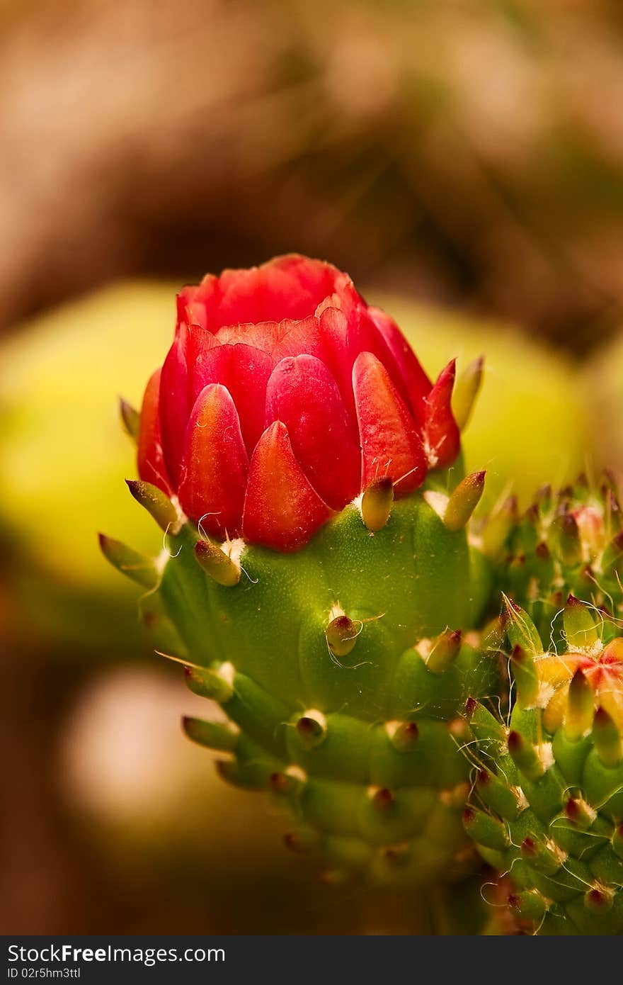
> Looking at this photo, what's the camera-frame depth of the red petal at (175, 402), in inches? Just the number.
5.1
